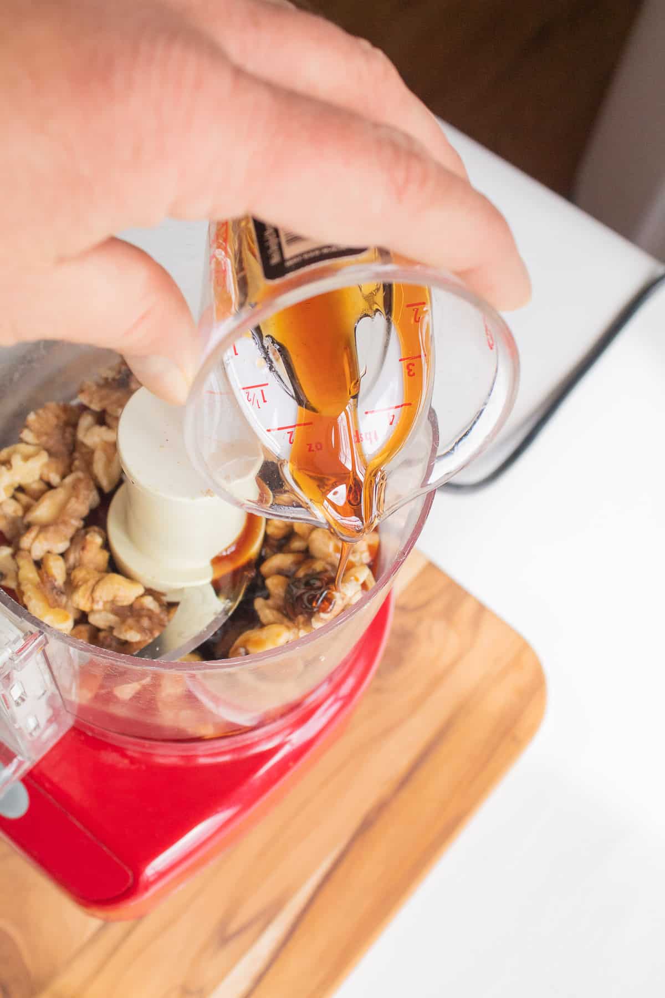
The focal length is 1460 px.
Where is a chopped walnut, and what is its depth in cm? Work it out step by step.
Position in the image: (59, 515)
Edge pixels: (29, 551), (90, 477)
Apparent span = sqrt((90 - 29)**2 + (551 - 477)**2) = 96 px
Actual span ~ 2.1 cm
Depth = focal length * actual span / apparent span = 1460 * 2.1 / 96 = 31.9 cm
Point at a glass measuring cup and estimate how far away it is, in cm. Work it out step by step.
Position in the image: (397, 374)
Edge pixels: (205, 362), (513, 389)
Apparent span = sqrt((513 - 205)**2 + (389 - 362)**2) = 309 px
Actual span ~ 6.1 cm
Depth = focal length * actual span / apparent span = 1460 * 6.1 / 309 = 28.8 cm
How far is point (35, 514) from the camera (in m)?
0.327
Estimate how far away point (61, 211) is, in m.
0.210
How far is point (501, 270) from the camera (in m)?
0.238
